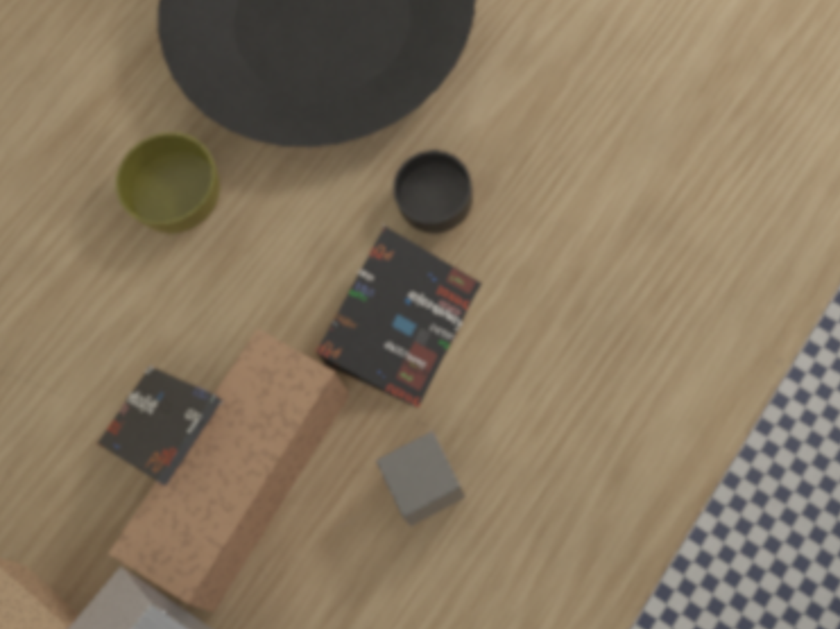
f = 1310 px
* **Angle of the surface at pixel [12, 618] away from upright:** 90 deg
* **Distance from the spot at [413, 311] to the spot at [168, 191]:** 149 millimeters
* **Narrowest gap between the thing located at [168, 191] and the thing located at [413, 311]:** 91 millimeters
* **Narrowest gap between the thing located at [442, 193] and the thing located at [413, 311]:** 11 millimeters
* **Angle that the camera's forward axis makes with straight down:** 19 deg
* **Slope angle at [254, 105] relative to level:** 26 deg
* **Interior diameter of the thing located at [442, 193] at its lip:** 37 millimeters
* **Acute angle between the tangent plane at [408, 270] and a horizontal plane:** 26 deg
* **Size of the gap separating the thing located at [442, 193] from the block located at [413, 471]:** 108 millimeters
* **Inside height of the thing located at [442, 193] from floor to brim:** 13 millimeters
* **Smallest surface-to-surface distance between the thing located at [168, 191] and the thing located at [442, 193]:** 91 millimeters
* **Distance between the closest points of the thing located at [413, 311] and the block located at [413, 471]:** 20 millimeters
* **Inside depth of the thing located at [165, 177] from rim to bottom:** 17 millimeters
